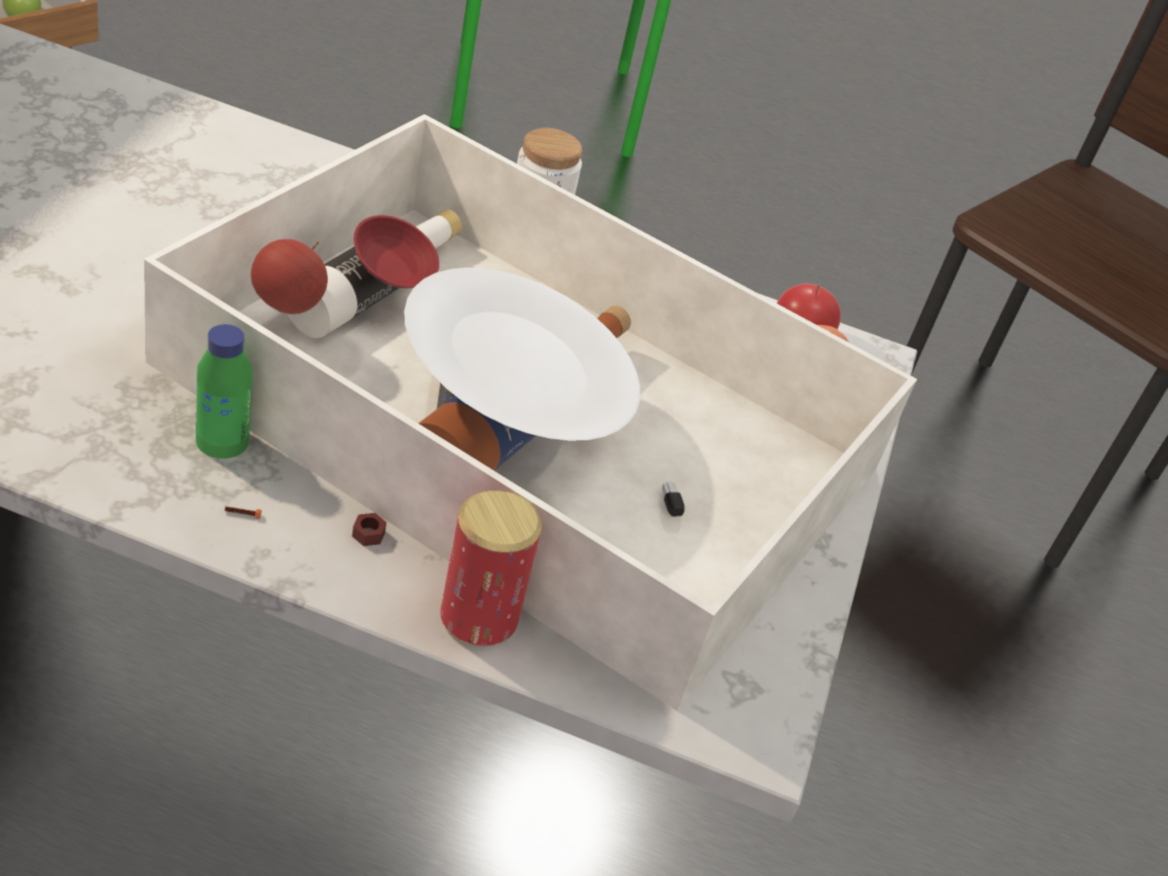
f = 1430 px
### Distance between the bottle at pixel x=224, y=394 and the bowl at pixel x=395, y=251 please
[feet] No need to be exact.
1 foot

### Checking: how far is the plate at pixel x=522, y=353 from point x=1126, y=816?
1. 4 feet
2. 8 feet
1.

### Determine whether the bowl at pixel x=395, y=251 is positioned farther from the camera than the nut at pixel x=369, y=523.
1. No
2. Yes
2.

